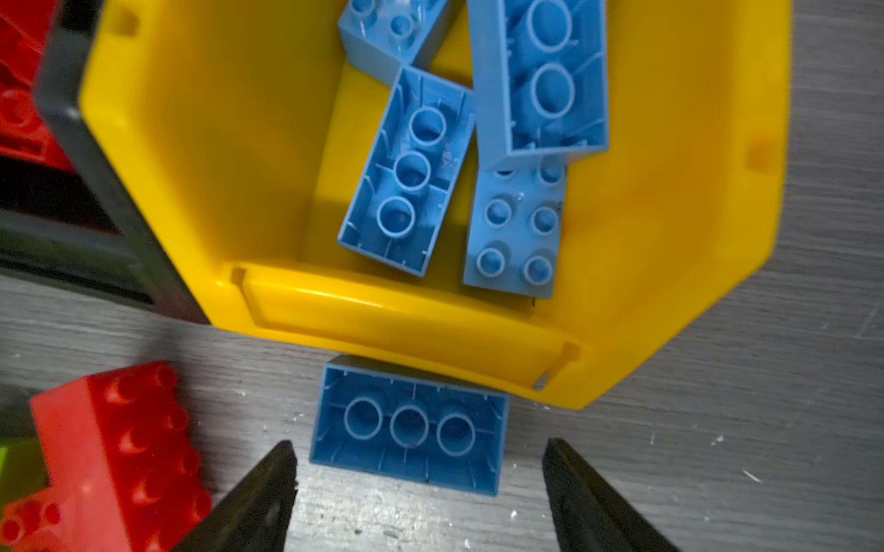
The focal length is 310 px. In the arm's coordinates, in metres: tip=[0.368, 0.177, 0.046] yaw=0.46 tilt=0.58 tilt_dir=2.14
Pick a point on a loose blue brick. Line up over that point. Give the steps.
Loose blue brick: at (409, 426)
Where the gripper would land: (422, 440)
Error right in the image ≈ -0.005 m
Error up in the image ≈ 0.004 m
Image right, in the arm's axes = (cos(yaw), sin(yaw)) = (cos(0.46), sin(0.46)) = (0.896, 0.444)
Image up, in the arm's axes = (-sin(yaw), cos(yaw)) = (-0.444, 0.896)
Move = error right × image right + error up × image up = -0.005 × (0.896, 0.444) + 0.004 × (-0.444, 0.896) = (-0.006, 0.001) m
Goal = tip + move = (0.368, 0.177) + (-0.006, 0.001) = (0.362, 0.178) m
Distance to move = √((-0.006)² + 0.001²) = 0.006 m
Lined up before the move (within 0.02 m)? 0.006 < 0.02, so yes
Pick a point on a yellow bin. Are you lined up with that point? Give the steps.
Yellow bin: at (406, 324)
Where the gripper would land: (422, 440)
Error right in the image ≈ -0.004 m
Error up in the image ≈ 0.038 m
Image right, in the arm's axes = (cos(yaw), sin(yaw)) = (cos(0.46), sin(0.46)) = (0.896, 0.444)
Image up, in the arm's axes = (-sin(yaw), cos(yaw)) = (-0.444, 0.896)
Move = error right × image right + error up × image up = -0.004 × (0.896, 0.444) + 0.038 × (-0.444, 0.896) = (-0.020, 0.032) m
Goal = tip + move = (0.368, 0.177) + (-0.020, 0.032) = (0.348, 0.209) m
Distance to move = √((-0.020)² + 0.032²) = 0.038 m
Lined up (within 0.02 m)? 0.038 ≥ 0.02, so no
